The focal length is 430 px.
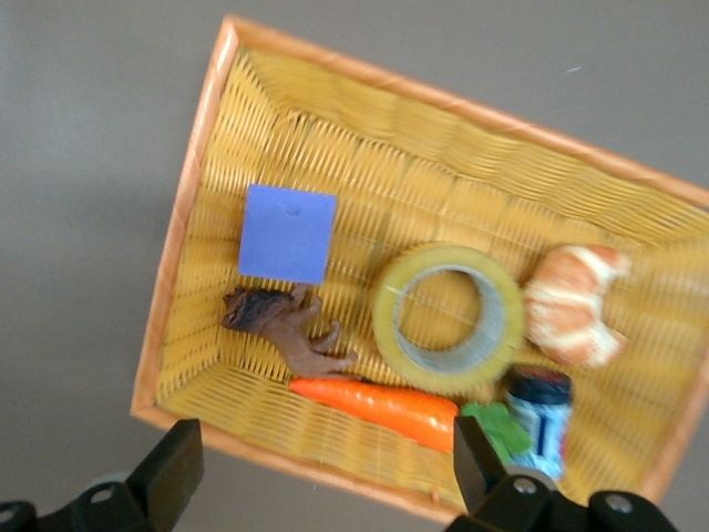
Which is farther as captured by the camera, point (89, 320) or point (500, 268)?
point (89, 320)

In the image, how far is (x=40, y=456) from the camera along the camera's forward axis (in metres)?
0.379

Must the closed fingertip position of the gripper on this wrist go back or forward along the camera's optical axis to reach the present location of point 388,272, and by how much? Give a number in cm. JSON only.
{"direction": "forward", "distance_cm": 15.1}

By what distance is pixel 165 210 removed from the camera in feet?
1.163

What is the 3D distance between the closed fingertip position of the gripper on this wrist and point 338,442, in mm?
191

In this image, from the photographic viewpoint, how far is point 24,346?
1.208ft

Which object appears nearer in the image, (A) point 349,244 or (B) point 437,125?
(B) point 437,125

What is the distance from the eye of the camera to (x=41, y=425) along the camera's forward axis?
1.233 feet

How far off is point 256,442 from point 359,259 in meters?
0.161

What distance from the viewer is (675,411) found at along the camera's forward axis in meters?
0.314

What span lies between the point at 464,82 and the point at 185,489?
1.093 ft

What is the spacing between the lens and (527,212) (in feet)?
1.143

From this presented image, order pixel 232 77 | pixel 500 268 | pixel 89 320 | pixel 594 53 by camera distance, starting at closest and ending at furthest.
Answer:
1. pixel 232 77
2. pixel 500 268
3. pixel 594 53
4. pixel 89 320

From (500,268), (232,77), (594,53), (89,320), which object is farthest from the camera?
(89,320)

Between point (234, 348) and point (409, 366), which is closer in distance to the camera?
point (409, 366)

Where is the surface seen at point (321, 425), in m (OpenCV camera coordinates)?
(-0.028, 0.127, 0.345)

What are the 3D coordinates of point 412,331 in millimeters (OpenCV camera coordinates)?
(47, 55, 366)

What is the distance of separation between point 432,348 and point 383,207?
127 millimetres

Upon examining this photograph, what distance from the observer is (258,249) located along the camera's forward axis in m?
0.290

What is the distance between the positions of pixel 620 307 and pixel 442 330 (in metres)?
0.149

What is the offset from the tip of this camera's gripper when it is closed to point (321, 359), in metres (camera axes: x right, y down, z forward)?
(-0.017, 0.014, 0.179)

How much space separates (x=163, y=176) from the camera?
1.153 feet

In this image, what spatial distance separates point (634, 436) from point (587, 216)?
177mm

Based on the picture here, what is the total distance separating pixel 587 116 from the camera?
34.5 cm

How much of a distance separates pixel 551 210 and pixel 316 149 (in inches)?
7.71

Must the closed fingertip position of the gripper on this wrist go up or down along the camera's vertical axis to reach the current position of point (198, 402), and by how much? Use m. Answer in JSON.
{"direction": "down", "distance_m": 0.043}

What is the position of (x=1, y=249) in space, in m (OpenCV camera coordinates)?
(-0.300, -0.015, 0.359)
